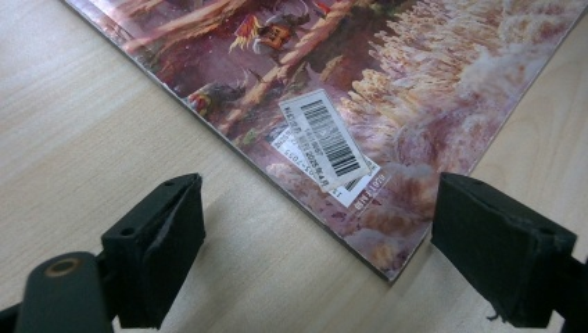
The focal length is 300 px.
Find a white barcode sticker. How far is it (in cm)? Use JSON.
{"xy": [327, 146], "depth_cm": 11.1}
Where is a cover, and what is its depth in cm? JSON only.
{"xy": [394, 79], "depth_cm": 12.5}
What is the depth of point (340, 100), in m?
0.119
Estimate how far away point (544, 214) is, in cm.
11.0
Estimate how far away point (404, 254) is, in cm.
9.6
